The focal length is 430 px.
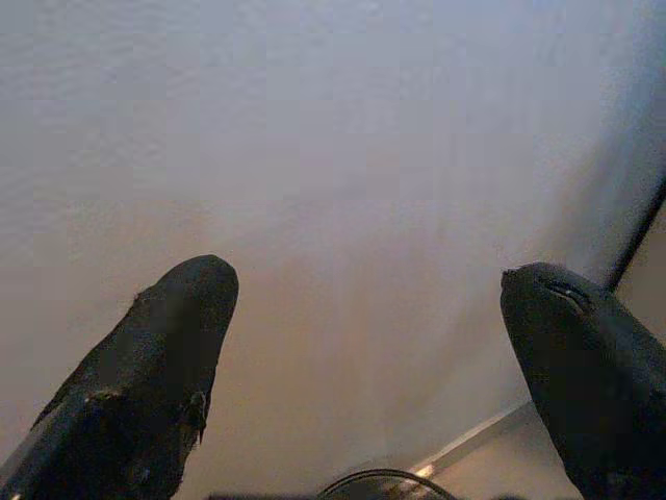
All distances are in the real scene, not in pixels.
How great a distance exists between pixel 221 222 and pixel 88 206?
0.192 ft

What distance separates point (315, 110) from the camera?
0.665 feet

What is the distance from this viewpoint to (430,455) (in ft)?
2.33

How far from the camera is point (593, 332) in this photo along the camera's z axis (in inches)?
2.73

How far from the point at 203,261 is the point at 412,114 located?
174mm

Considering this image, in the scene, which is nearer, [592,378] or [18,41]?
[592,378]

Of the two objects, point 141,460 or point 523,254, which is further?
point 523,254

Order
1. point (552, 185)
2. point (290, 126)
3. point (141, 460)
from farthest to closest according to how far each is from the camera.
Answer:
point (552, 185), point (290, 126), point (141, 460)

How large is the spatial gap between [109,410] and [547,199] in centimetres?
38.5

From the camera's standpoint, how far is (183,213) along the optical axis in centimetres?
20.1

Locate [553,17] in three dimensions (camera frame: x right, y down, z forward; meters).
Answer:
(0.123, -0.133, 0.240)

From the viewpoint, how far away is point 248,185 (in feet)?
0.69

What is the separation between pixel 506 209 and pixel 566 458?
298mm

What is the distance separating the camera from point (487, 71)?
0.24 metres

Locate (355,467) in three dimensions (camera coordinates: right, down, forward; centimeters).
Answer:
(2.5, 29.0, 57.0)

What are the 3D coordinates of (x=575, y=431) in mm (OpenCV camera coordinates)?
(41, 31, 72)

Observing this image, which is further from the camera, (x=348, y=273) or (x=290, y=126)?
(x=348, y=273)

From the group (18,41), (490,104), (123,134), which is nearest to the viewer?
(18,41)

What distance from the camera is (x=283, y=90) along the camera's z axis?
7.43 inches

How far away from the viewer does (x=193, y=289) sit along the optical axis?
82 millimetres

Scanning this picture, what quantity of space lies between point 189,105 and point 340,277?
15.5cm

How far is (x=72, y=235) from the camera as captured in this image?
18.5 cm

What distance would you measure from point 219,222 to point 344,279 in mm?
111
